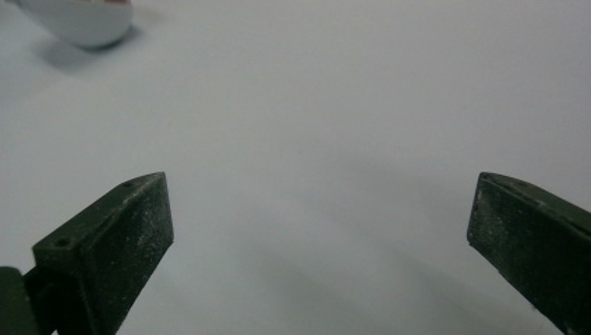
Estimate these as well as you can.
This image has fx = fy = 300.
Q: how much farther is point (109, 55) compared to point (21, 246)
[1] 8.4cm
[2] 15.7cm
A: 2
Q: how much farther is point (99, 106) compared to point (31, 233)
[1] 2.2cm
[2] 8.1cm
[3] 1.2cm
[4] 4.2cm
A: 2
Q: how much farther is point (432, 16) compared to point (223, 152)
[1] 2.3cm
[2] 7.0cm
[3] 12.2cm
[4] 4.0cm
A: 2
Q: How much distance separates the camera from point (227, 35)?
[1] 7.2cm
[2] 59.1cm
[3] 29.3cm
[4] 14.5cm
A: 3
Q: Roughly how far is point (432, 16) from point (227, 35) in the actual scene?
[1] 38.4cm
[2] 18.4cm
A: 2
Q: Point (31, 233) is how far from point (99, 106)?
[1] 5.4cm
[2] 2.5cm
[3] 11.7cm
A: 3
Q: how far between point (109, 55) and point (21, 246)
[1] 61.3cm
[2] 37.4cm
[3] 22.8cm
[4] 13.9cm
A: 3
